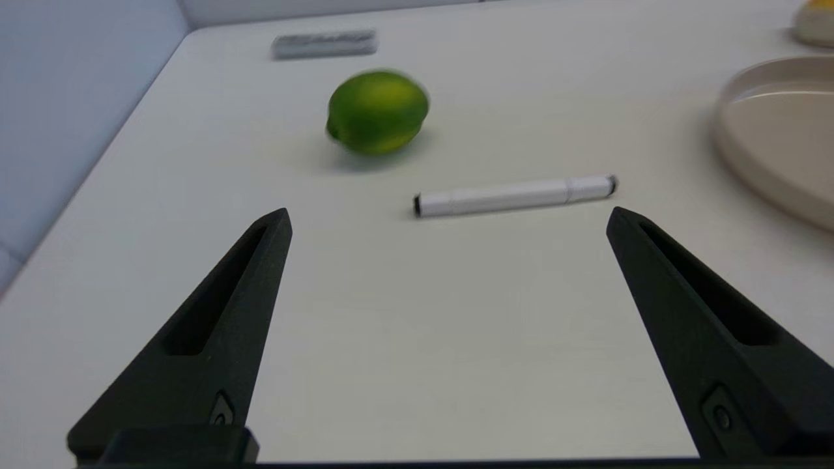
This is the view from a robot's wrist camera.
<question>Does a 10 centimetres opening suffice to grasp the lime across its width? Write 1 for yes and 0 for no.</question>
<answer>1</answer>
